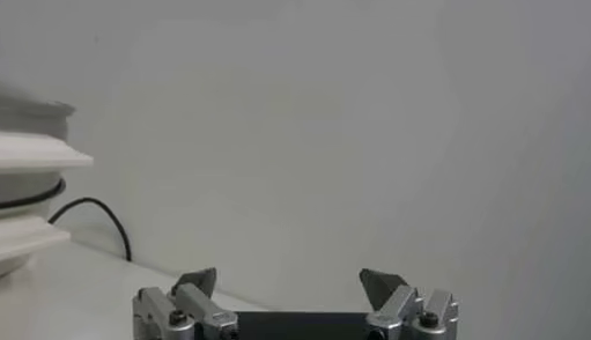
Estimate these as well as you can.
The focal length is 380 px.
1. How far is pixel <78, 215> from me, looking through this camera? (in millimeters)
589 millimeters or so.
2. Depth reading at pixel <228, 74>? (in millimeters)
About 537 millimeters from the camera.
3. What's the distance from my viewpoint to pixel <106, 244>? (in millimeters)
Roughly 577 millimeters.
